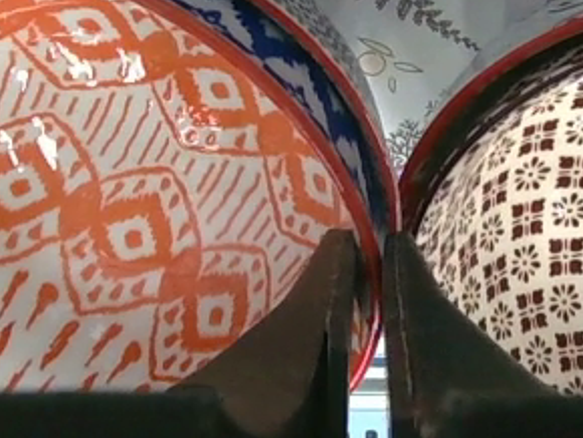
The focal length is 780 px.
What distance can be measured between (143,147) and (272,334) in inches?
3.95

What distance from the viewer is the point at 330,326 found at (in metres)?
0.100

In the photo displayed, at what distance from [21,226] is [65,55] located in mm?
40

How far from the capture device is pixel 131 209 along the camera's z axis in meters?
0.190

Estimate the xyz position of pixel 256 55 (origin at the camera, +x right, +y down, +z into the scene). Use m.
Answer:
(-0.005, -0.026, 0.122)

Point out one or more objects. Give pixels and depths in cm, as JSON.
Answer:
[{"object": "orange-patterned bowl", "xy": [63, 179], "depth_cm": 18.7}]

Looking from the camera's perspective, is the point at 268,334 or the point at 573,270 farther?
the point at 573,270

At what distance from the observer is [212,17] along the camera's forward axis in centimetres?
12.1

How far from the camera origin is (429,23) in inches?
7.67

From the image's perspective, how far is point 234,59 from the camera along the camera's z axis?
0.396ft

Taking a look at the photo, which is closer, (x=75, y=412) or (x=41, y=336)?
(x=75, y=412)

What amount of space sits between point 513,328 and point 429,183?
64 millimetres

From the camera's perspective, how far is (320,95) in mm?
130

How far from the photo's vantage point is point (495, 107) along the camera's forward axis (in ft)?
0.468

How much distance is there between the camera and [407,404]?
74 mm

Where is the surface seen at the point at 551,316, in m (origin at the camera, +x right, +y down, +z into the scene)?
(0.068, 0.025, 0.200)

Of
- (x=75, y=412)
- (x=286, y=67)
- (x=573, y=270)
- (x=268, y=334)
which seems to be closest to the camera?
(x=75, y=412)

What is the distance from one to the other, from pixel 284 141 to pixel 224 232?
26mm
